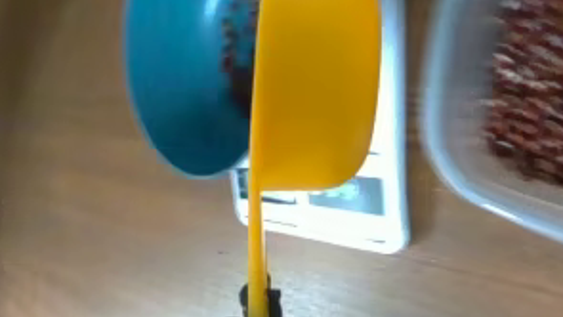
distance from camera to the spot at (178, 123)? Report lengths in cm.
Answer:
The spot at (178, 123) sits about 41.9 cm away.
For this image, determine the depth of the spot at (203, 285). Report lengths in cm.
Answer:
It's about 55.1 cm away.
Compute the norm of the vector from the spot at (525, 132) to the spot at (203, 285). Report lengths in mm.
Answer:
approx 351 mm
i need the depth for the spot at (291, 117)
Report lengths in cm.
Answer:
I'd estimate 12.6 cm.
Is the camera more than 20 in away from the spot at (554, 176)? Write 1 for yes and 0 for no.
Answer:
0
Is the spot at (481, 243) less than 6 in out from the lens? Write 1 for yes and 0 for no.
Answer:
0
